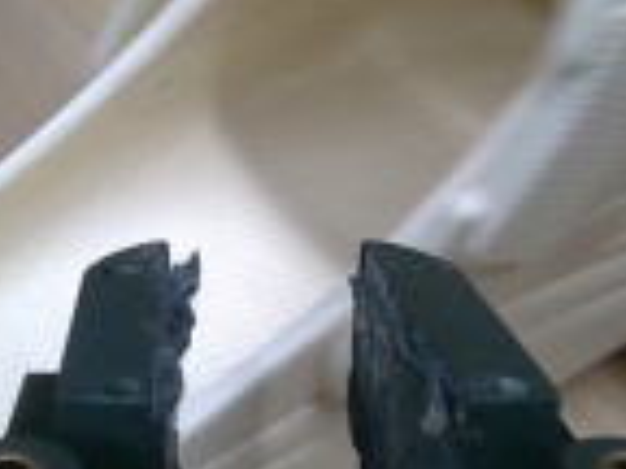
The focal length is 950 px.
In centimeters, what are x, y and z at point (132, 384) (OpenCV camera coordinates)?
(-1.5, 1.3, 7.7)

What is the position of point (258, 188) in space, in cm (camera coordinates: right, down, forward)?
(-1.2, -0.9, 19.8)

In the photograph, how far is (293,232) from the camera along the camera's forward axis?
0.195 m

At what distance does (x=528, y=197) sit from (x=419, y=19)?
0.069 metres

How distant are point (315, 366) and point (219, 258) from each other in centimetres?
5.5

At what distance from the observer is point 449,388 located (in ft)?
0.261

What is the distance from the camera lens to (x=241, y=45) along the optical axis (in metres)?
0.194

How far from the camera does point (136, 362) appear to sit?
0.080 m

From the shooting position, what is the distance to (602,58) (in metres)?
0.141

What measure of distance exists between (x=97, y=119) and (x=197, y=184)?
2.5 cm

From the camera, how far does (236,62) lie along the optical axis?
7.72 inches

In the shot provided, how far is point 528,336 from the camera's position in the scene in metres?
0.175

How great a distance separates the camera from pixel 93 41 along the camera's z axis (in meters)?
0.280

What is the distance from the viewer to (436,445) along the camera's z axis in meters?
0.081

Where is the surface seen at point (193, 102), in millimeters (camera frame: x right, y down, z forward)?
(-25, -27, 196)

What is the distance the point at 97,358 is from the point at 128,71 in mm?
116
